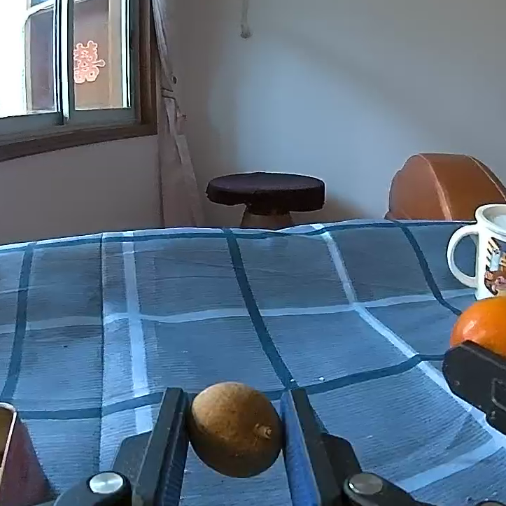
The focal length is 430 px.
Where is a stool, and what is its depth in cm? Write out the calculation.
Location: (270, 197)
Endpoints: (207, 197), (323, 203)
Apparent span = √((323 − 207)² + (203 − 197)²) = 116 px
True span ≈ 59.4 cm
Distance from the camera = focal length × true span ÷ apparent span = 430 × 59.4 ÷ 116 = 220.2 cm
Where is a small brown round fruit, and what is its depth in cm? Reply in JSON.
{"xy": [235, 431], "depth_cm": 10.4}
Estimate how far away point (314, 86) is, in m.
2.277
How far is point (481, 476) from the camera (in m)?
0.196
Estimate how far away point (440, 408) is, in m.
0.256
